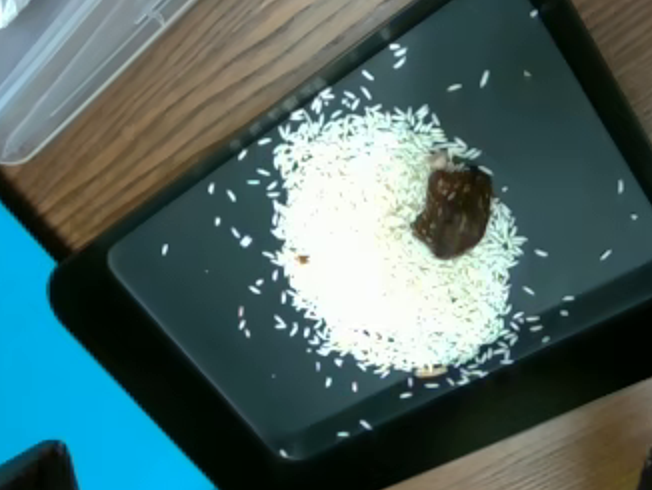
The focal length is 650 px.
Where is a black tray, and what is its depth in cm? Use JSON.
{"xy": [267, 427], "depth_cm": 38.1}
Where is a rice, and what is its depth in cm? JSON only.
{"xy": [401, 307], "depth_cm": 33.0}
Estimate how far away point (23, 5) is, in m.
0.274
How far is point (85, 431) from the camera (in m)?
0.407
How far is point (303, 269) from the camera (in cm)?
33.0
